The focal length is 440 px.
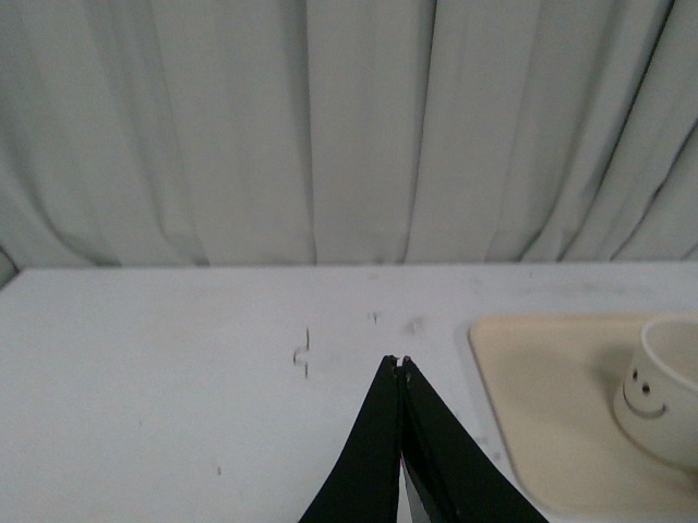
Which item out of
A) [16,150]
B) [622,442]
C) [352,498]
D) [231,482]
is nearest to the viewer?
[352,498]

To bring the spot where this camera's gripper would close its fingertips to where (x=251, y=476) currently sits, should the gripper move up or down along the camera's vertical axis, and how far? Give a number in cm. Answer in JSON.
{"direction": "down", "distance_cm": 14.0}

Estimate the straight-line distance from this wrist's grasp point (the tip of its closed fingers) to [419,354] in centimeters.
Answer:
35.9

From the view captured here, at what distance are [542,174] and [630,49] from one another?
0.144m

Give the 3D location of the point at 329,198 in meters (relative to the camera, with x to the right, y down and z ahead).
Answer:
(-0.021, -0.080, 0.502)

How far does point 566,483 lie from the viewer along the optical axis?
1.071 ft

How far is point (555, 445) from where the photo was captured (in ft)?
1.160

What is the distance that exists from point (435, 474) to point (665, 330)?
0.384 m

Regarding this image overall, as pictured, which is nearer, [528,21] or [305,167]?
[528,21]

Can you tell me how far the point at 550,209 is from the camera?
0.539m

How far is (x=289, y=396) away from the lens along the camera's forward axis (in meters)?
0.402

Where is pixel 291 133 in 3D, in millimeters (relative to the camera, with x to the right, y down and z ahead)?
(-59, -141, 455)

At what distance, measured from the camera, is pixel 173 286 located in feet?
1.797

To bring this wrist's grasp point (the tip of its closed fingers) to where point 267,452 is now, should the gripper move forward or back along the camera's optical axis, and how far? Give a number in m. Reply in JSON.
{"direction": "forward", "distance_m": 0.250}

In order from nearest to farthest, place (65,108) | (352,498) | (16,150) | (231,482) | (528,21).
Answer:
(352,498)
(231,482)
(528,21)
(65,108)
(16,150)

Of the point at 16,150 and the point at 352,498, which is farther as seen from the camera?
the point at 16,150

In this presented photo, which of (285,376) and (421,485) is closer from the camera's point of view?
(421,485)

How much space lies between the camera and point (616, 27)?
407mm

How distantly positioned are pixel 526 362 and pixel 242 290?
33.4cm

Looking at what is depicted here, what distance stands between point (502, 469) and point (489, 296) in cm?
23.4

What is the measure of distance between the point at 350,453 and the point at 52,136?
52.0 cm

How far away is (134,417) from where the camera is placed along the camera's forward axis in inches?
14.93

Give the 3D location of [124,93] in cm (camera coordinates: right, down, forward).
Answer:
(-22.0, -17.2, 42.5)

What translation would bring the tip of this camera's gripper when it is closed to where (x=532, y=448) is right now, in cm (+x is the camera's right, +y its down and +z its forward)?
(14.1, 12.5, 25.0)

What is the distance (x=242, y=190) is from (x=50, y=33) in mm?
219

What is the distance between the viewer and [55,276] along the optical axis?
0.568m

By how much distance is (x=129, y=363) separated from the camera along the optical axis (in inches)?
17.14
